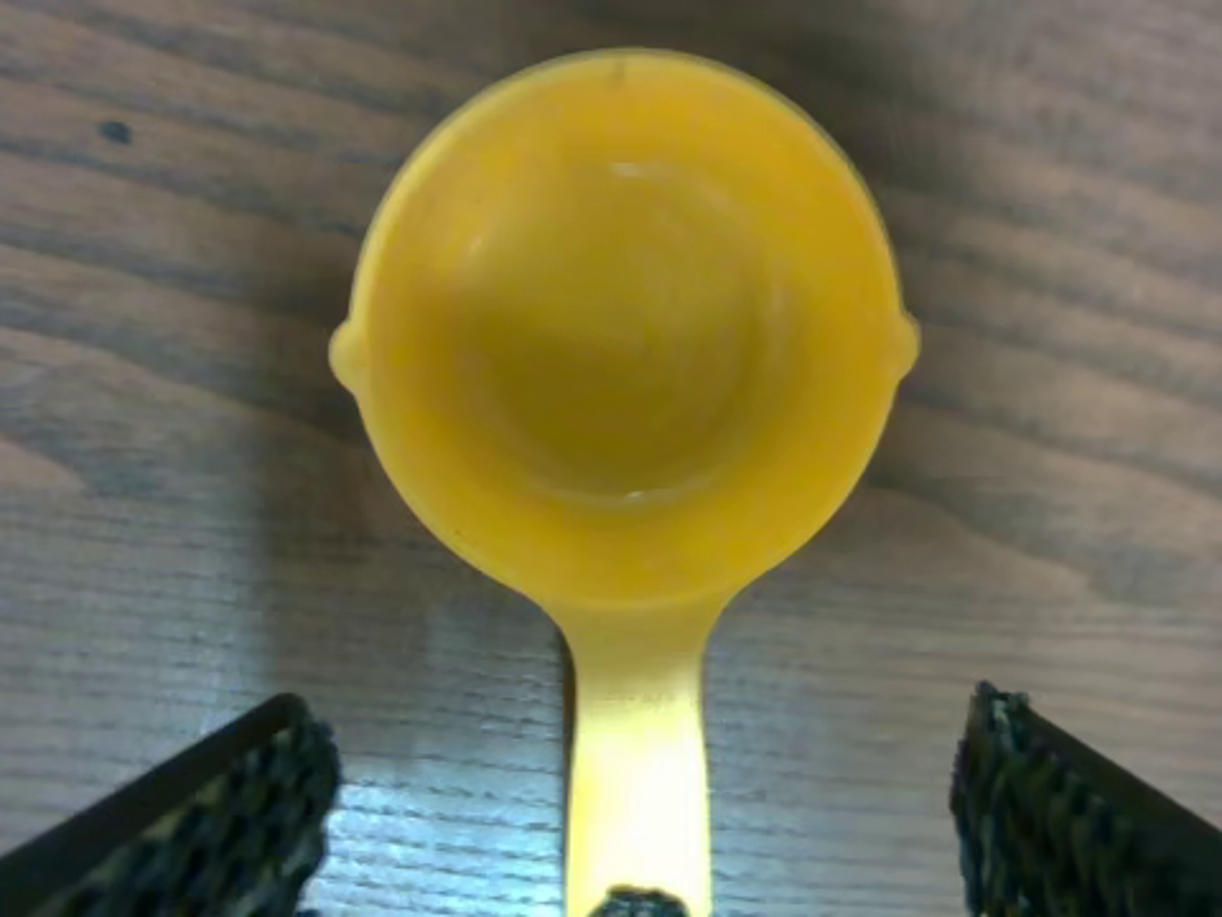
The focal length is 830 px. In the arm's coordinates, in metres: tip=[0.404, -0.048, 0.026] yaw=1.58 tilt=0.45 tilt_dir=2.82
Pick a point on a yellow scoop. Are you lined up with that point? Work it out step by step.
Yellow scoop: pixel (625, 342)
Going straight down, the gripper lands at: (611, 675)
Gap right in the picture ≈ 0.001 m
Gap up in the picture ≈ 0.050 m
Picture right, in the arm's axes = (cos(yaw), sin(yaw)) = (cos(1.58), sin(1.58)) = (-0.009, 1.000)
Picture up, in the arm's axes = (-sin(yaw), cos(yaw)) = (-1.000, -0.009)
Move = gap right · picture right + gap up · picture up = 0.001 · (-0.009, 1.000) + 0.050 · (-1.000, -0.009) = (-0.050, 0.001) m
New position = tip + move = (0.404, -0.048) + (-0.050, 0.001) = (0.354, -0.047) m
Distance to move = √((-0.050)² + 0.001²) = 0.050 m
Lined up (within 0.02 m)? 0.050 ≥ 0.02, so no
